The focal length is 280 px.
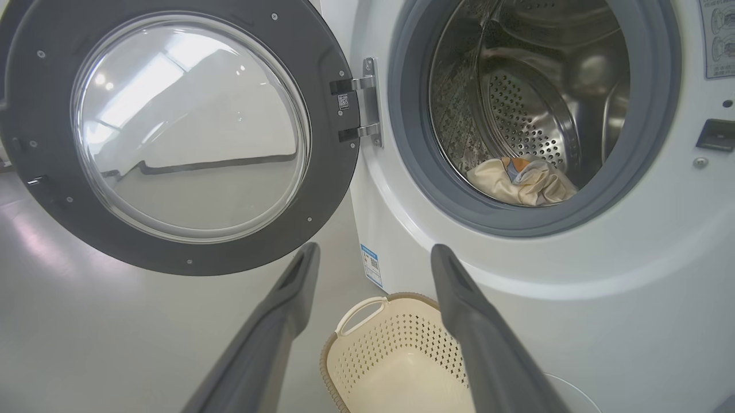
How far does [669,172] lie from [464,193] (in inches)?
9.47

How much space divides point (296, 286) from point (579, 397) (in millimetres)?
447

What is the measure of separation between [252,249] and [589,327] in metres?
0.463

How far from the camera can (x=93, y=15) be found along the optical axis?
294mm

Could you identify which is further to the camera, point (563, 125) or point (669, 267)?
point (563, 125)

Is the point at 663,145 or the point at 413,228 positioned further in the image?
the point at 413,228

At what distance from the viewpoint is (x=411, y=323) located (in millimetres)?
521

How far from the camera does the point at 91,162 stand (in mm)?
320

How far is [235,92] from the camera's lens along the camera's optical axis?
0.356 m

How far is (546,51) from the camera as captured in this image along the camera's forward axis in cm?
49.6

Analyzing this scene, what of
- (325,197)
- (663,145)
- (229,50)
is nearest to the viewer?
(663,145)

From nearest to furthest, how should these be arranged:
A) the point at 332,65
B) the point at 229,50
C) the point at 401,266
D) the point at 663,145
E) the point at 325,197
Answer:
the point at 663,145 < the point at 229,50 < the point at 332,65 < the point at 325,197 < the point at 401,266

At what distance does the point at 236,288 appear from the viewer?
0.773m

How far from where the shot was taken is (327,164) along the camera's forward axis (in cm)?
45.9

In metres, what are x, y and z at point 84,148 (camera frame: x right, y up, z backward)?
(-0.324, 0.066, -0.320)

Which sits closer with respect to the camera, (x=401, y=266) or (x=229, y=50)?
(x=229, y=50)

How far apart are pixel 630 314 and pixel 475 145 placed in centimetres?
41.4

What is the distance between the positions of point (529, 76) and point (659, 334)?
0.473 meters

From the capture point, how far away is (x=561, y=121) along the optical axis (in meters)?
0.536

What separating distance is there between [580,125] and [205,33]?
634mm

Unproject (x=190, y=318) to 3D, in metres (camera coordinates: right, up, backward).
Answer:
(-0.425, -0.283, -0.692)

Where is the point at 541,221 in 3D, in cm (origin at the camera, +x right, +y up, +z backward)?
(20.5, -1.9, -31.3)

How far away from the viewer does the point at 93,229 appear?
1.214 feet
